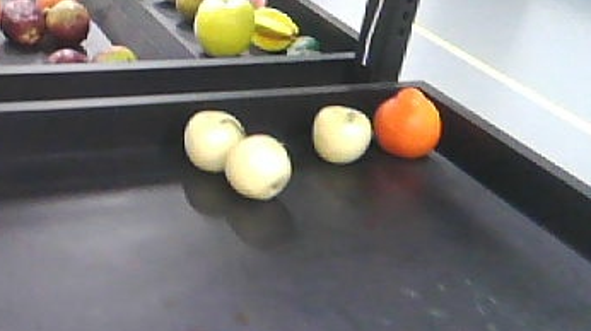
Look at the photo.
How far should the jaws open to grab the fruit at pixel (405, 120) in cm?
9.4 cm
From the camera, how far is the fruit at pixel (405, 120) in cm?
117.2 cm
